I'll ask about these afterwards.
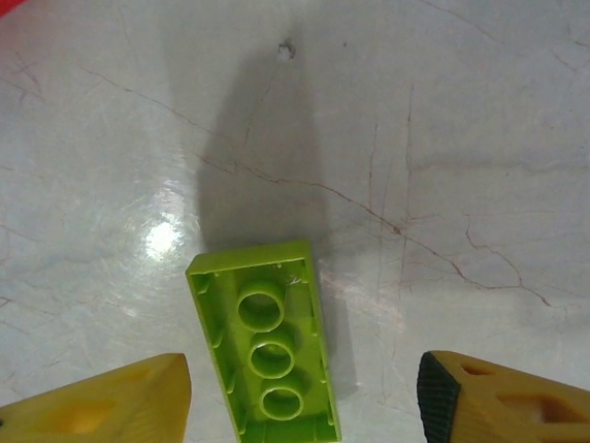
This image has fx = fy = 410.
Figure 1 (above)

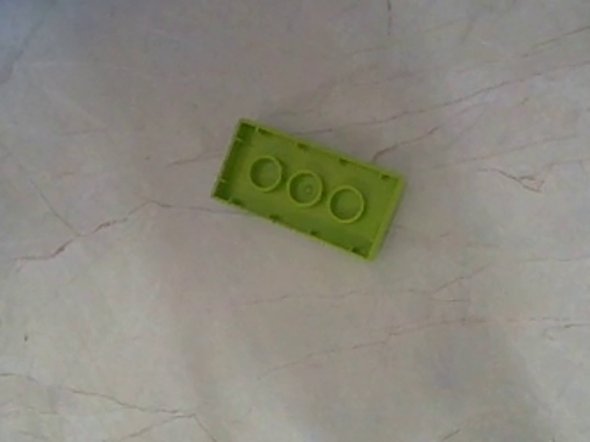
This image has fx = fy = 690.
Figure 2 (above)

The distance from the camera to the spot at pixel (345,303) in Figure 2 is 25.2 cm.
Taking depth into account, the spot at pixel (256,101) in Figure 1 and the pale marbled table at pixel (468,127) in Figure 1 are 5.3 cm apart.
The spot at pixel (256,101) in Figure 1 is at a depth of 10.0 cm.
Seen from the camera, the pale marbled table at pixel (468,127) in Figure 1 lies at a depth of 10.0 cm.
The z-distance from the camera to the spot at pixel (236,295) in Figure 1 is 11.0 cm.
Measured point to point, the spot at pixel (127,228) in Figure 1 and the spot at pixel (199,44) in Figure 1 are 5.3 cm apart.
